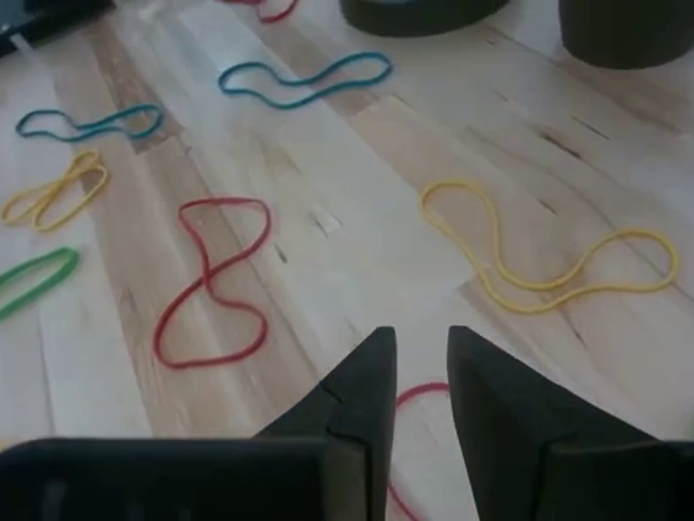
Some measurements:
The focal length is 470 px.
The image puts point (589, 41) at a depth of 26.8 centimeters.
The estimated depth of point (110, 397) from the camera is 23.8 centimeters.
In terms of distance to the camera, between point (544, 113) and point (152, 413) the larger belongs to point (544, 113).
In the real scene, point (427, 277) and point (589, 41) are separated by 17.8 centimeters, point to point.
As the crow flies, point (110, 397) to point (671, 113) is 32.8 centimeters.
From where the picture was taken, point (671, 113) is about 24.3 centimeters away.
